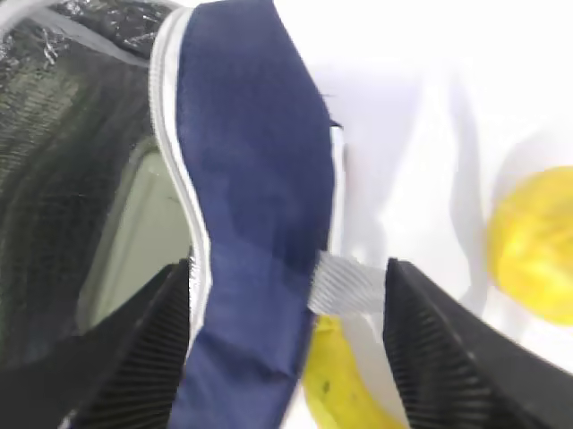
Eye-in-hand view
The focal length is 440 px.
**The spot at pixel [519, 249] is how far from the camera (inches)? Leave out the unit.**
8

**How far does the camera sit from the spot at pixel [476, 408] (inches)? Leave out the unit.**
3

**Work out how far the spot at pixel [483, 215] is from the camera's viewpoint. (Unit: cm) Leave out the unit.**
22

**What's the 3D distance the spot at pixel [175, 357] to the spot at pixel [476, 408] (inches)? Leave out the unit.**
3

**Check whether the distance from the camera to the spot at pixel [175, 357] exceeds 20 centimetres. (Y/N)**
N.

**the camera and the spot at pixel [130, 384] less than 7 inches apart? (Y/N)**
Y.

